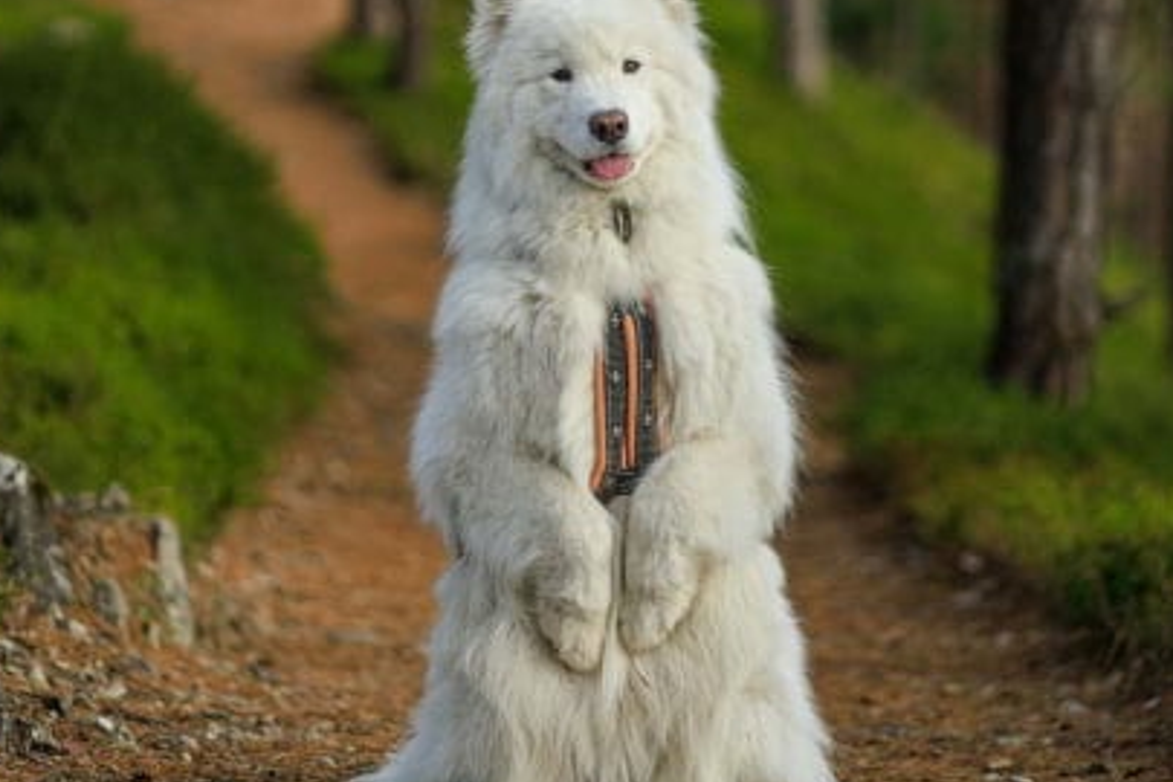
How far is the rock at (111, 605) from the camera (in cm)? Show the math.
Opposite edges: (99, 577), (125, 634)
True size: about 22.9 cm
Size in pixels = sqrt((125 - 99)^2 + (634 - 577)^2) = 63 px
Focal length: about 2160 px
Distance from the camera = focal length * true size / size in pixels = 2160 * 22.9 / 63 = 785.1 cm
